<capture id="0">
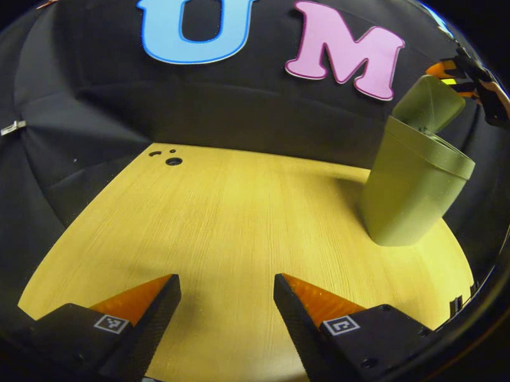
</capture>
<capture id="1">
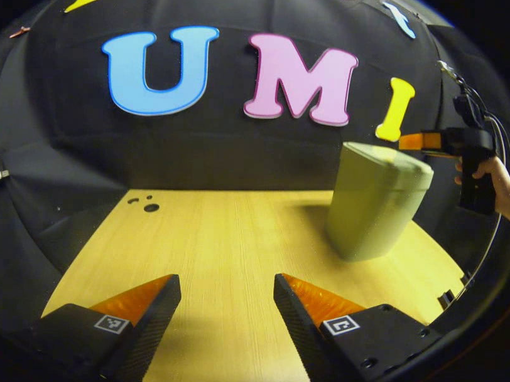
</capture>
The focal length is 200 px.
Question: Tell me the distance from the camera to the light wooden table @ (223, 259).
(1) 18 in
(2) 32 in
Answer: 1

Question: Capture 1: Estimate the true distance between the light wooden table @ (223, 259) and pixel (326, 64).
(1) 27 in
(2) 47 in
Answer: 1

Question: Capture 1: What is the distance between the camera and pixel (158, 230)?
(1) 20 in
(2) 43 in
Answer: 1

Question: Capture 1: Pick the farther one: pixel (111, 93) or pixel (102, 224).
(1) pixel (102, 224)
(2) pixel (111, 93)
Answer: 1

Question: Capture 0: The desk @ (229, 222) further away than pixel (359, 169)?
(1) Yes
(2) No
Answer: 2

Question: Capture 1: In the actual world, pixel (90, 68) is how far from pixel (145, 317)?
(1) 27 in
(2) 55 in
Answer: 1

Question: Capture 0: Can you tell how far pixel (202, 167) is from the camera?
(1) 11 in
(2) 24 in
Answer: 2

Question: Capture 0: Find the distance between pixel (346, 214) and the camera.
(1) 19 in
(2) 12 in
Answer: 1

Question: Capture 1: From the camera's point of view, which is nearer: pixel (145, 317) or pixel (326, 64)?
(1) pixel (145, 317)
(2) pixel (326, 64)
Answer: 1

